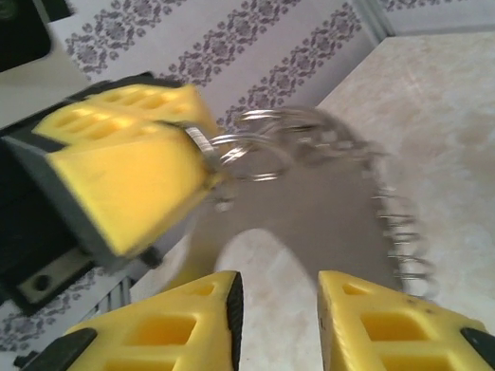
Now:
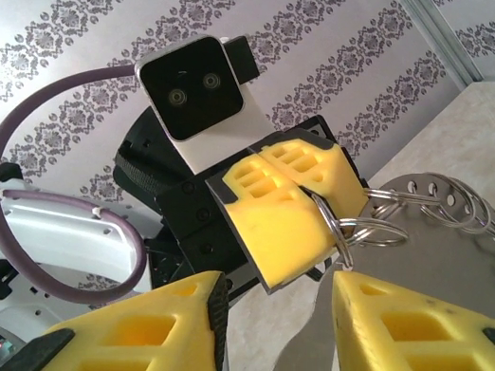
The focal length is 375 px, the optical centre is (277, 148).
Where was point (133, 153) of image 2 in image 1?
moved
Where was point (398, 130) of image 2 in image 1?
[315, 85]
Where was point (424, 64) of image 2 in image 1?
[340, 16]
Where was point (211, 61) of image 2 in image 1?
moved
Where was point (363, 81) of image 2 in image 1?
[279, 31]
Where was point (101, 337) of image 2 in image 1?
on the gripper
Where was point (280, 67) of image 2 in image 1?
[186, 10]
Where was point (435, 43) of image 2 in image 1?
out of view
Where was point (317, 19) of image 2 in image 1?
out of view
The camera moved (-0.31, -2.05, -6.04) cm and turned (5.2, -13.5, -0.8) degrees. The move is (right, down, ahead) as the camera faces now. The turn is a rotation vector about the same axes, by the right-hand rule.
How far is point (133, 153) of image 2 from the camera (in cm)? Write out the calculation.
In image 1: it moved, so can't triangulate
Depth by eye ≈ 25.1 cm
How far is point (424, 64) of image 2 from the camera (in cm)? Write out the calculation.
In image 1: (340, 16)
Lens distortion: small
Without the rotation = (340, 16) rotated by (-5.2, 13.5, 0.8) degrees = (435, 47)
Parallax in y = 47 − 64 = -17 px
Pixels from centre = 47 − 148 = -101 px
Depth = (focal length × move down − pixels from centre × move ahead) ÷ parallax = (375 × (-2.05) − (-101) × (-6.04)) ÷ (-17) = (-768.75 − 610.04) ÷ (-17) = -1378.79 ÷ (-17) = 81.1 cm
